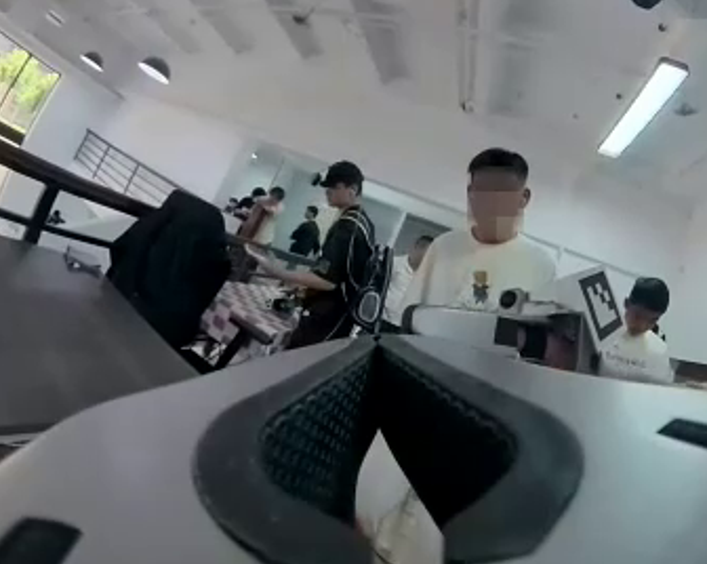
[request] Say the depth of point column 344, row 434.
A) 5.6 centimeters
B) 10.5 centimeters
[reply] B
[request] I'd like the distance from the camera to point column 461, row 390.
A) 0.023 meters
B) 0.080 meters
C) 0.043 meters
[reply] B
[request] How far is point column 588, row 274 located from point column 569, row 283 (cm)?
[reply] 2.1 centimeters
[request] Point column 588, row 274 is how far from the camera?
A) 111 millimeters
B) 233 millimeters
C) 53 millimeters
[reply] B
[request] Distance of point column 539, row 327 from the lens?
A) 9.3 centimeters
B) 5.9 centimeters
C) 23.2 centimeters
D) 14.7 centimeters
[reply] C
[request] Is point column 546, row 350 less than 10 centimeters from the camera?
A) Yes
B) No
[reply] B
